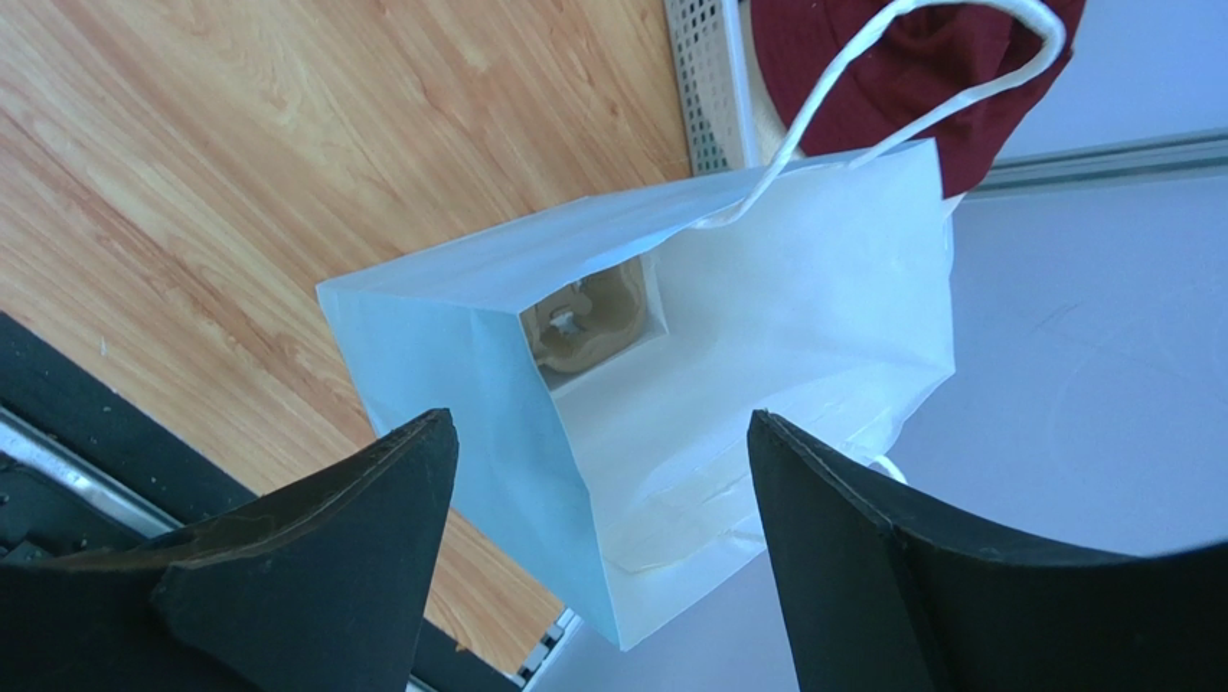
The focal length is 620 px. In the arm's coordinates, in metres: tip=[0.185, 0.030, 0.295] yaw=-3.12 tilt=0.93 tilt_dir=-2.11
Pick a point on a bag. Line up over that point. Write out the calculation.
Bag: at (794, 251)
Where the gripper would land: (535, 391)
Error right in the image ≈ 0.185 m
Error up in the image ≈ 0.041 m
Image right, in the arm's axes = (cos(yaw), sin(yaw)) = (cos(-3.12), sin(-3.12)) = (-1.000, -0.022)
Image up, in the arm's axes = (-sin(yaw), cos(yaw)) = (0.022, -1.000)
Move = error right × image right + error up × image up = 0.185 × (-1.000, -0.022) + 0.041 × (0.022, -1.000) = (-0.184, -0.045) m
New position = tip + move = (0.185, 0.030) + (-0.184, -0.045) = (0.001, -0.015) m
Distance to move = √((-0.184)² + (-0.045)²) = 0.189 m
Lined up before moving (within 0.02 m)? 0.189 ≥ 0.02, so no
